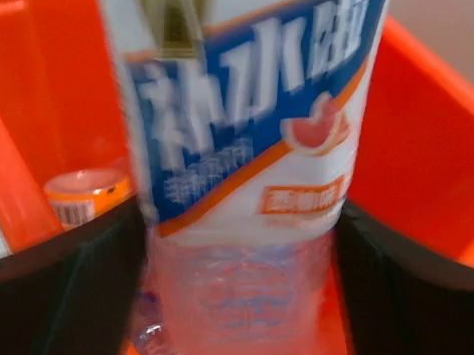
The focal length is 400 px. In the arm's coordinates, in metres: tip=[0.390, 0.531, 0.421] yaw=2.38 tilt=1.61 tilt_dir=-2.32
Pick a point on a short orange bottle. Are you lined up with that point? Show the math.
Short orange bottle: pixel (87, 195)
Spot straight below the gripper: (240, 199)
Gap right in the image ≈ -0.086 m
Gap up in the image ≈ 0.087 m
Image right, in the arm's axes = (cos(yaw), sin(yaw)) = (cos(2.38), sin(2.38)) = (-0.724, 0.690)
Image up, in the arm's axes = (-sin(yaw), cos(yaw)) = (-0.690, -0.724)
Move = gap right · image right + gap up · image up = -0.086 · (-0.724, 0.690) + 0.087 · (-0.690, -0.724) = (0.002, -0.122) m
Target = tip + move = (0.390, 0.531) + (0.002, -0.122) = (0.392, 0.409) m
Distance to move = √(0.002² + (-0.122)²) = 0.122 m
Lined up (within 0.02 m)? 0.122 ≥ 0.02, so no
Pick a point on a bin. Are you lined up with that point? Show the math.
Bin: pixel (16, 59)
Spot straight below the gripper: (240, 199)
Gap right in the image ≈ -0.136 m
Gap up in the image ≈ 0.121 m
Image right, in the arm's axes = (cos(yaw), sin(yaw)) = (cos(2.38), sin(2.38)) = (-0.724, 0.690)
Image up, in the arm's axes = (-sin(yaw), cos(yaw)) = (-0.690, -0.724)
Move = gap right · image right + gap up · image up = -0.136 · (-0.724, 0.690) + 0.121 · (-0.690, -0.724) = (0.015, -0.181) m
Target = tip + move = (0.390, 0.531) + (0.015, -0.181) = (0.405, 0.350) m
Distance to move = √(0.015² + (-0.181)²) = 0.182 m
Lined up (within 0.02 m)? 0.182 ≥ 0.02, so no
